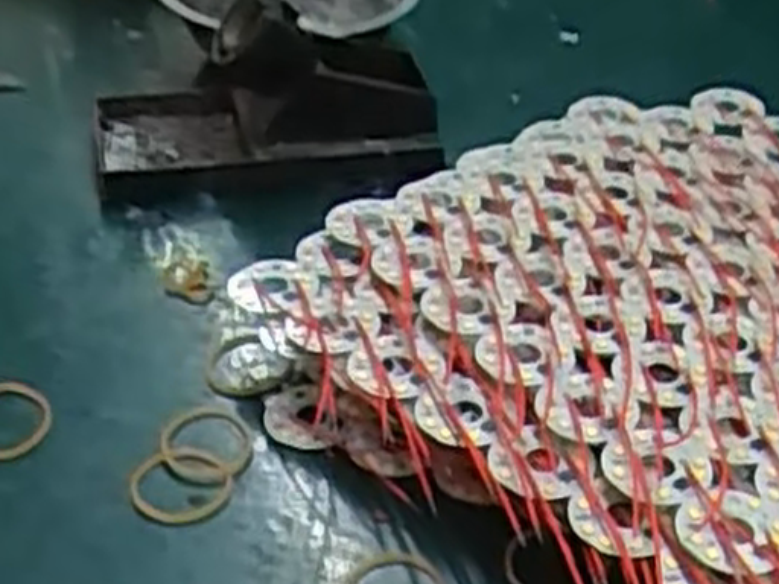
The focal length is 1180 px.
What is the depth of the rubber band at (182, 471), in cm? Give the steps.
Endpoints: (127, 486), (234, 486)
Physical span ≈ 3.4 cm
Span in the image = 234 - 127 = 107 px
Depth = focal length × physical span / span in the image = 1180 × 3.4 / 107 = 37.5 cm
